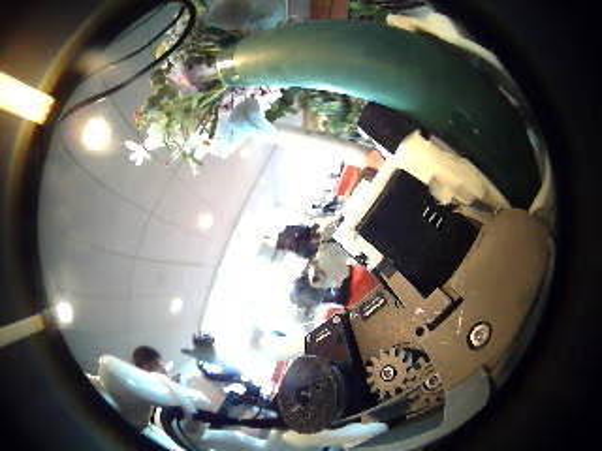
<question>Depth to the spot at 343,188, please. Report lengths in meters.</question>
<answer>3.483m</answer>
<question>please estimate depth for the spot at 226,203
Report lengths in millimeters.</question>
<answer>2757mm</answer>
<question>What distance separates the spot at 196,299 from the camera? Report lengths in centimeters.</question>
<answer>237.5cm</answer>
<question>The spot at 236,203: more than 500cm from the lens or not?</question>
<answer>no</answer>
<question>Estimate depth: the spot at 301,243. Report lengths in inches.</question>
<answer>11.6in</answer>
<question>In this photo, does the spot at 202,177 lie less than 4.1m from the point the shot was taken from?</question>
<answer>yes</answer>
